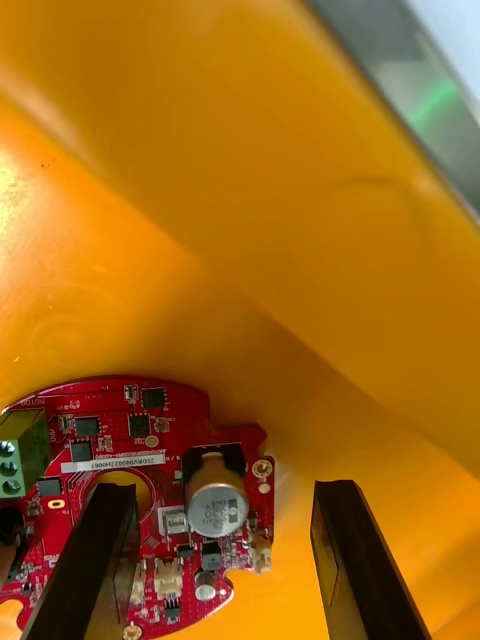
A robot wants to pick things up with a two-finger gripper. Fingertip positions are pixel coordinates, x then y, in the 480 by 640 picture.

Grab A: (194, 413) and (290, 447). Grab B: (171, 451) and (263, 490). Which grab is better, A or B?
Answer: B

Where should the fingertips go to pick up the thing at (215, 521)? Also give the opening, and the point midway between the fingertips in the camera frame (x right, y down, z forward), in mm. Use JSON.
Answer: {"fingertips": [[144, 493], [280, 466]], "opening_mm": 39, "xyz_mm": [-5, 48, 110]}

